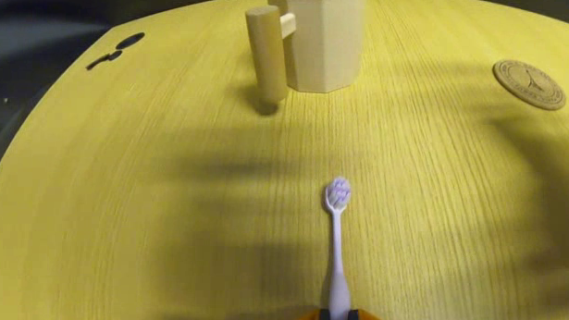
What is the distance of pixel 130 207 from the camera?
0.199 metres

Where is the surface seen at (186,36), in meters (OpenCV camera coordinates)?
(-0.148, -0.200, 0.377)

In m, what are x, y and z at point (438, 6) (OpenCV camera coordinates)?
(0.229, -0.294, 0.373)

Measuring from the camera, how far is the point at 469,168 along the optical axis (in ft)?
0.586

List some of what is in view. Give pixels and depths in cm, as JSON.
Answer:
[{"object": "round cork coaster", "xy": [529, 84], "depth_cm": 23.0}, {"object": "white toothbrush", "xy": [338, 235], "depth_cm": 16.1}, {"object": "round yellow wooden table", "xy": [121, 216], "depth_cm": 19.5}, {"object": "beige cup", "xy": [317, 31], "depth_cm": 20.0}]

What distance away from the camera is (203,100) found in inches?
10.47

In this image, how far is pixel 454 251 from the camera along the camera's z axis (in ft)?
0.473

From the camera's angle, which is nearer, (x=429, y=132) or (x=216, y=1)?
(x=429, y=132)

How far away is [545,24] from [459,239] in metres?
0.574

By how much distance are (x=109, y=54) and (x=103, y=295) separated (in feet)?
1.391

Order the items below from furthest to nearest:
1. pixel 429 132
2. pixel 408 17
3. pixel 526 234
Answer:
pixel 408 17
pixel 429 132
pixel 526 234

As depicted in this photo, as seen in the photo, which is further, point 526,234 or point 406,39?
point 406,39

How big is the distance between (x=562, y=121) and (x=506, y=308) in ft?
0.734

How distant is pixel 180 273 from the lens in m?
0.162

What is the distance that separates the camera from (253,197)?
19.0 cm

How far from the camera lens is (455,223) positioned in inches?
6.10

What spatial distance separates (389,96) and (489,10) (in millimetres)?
384

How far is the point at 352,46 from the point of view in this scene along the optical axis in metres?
0.221
